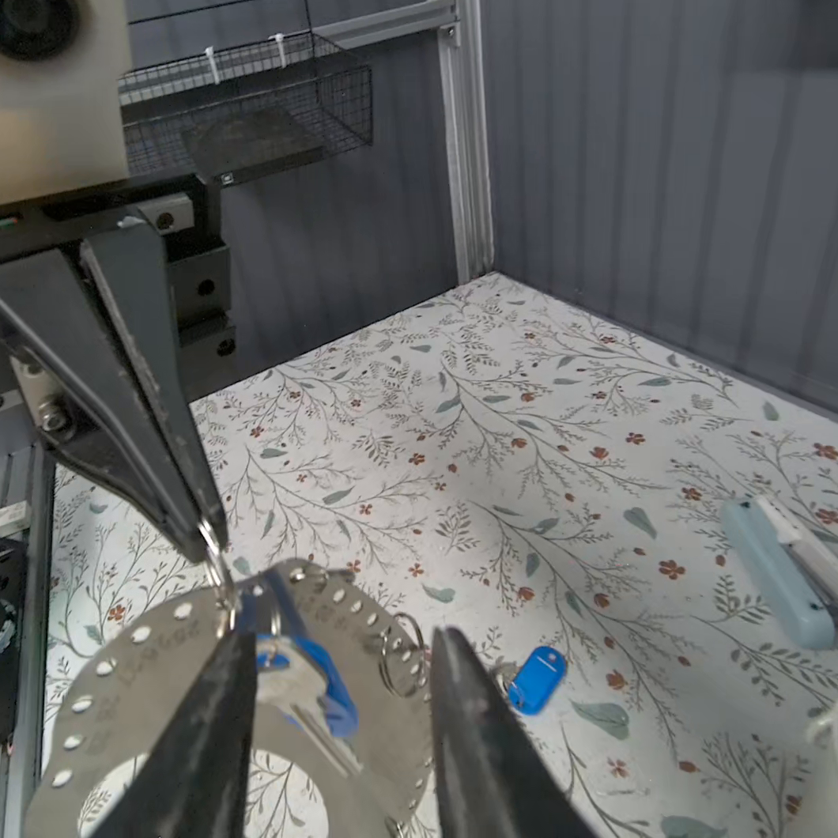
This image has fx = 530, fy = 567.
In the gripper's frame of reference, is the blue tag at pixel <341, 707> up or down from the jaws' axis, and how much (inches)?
1.3 in down.
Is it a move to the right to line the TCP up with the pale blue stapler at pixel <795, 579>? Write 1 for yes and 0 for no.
1
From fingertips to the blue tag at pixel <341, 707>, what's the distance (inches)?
1.4 in.
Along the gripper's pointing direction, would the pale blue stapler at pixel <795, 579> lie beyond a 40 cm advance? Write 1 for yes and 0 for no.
0
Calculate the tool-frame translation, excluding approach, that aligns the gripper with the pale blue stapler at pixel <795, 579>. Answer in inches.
11.9 in to the right and 7.7 in down.
